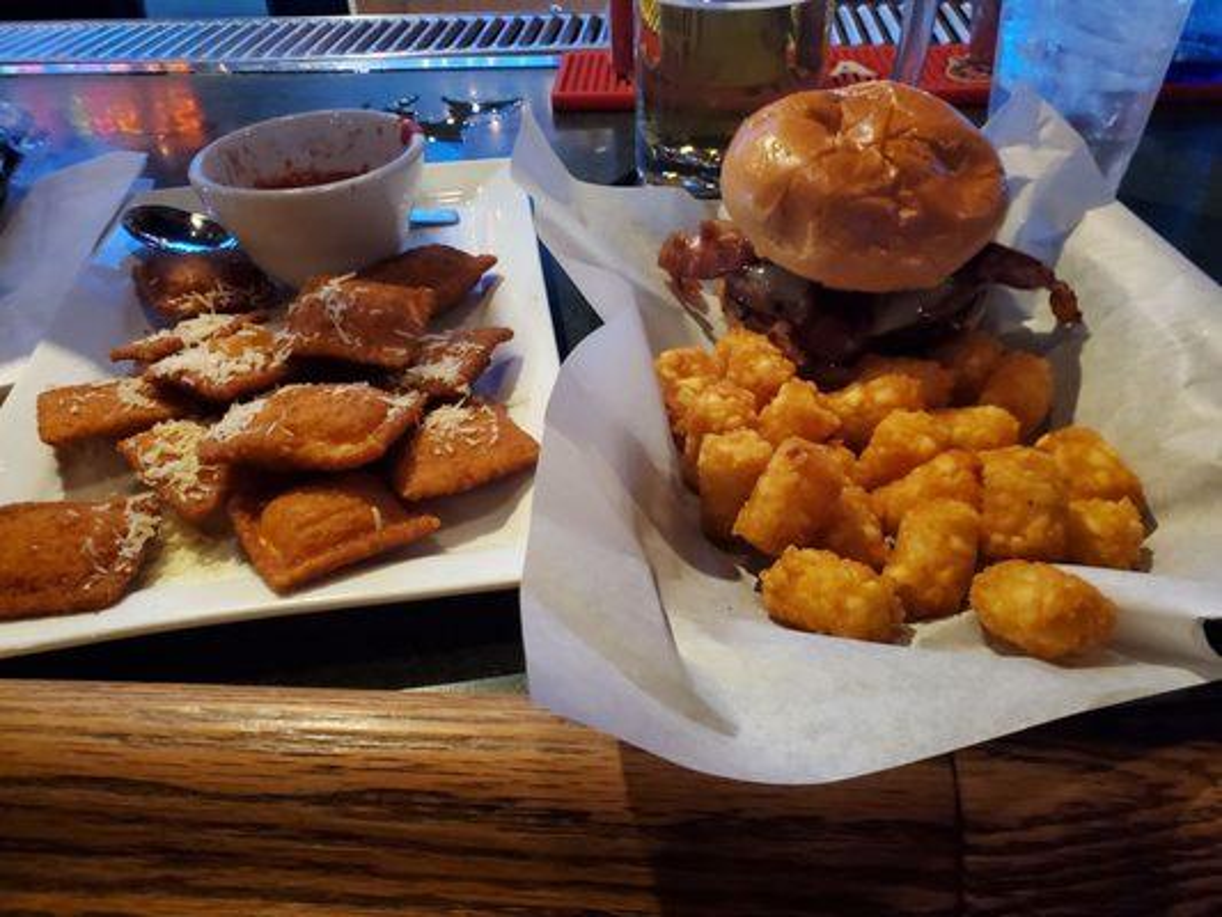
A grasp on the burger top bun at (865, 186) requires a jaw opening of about 0.10 m.
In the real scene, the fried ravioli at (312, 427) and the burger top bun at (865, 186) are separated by 0.21 m, point to point.
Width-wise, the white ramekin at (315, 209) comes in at 0.09 m.
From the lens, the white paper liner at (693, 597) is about 0.42 m away.
